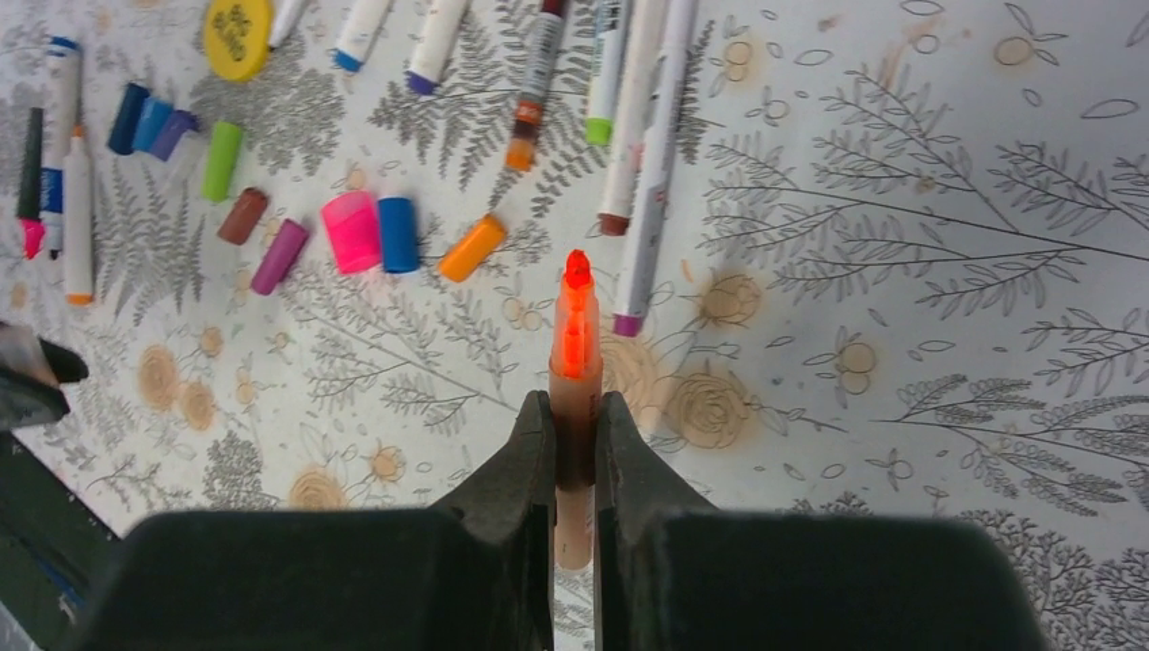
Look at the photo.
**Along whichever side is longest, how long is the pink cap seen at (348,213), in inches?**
1.3 in.

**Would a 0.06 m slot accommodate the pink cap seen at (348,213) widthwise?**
Yes.

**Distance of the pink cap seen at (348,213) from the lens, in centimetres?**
25.8 cm.

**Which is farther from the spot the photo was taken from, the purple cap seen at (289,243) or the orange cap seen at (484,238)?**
The purple cap.

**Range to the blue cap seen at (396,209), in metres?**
0.250 m.

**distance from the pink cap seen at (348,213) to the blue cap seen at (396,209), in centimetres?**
2.5 cm.

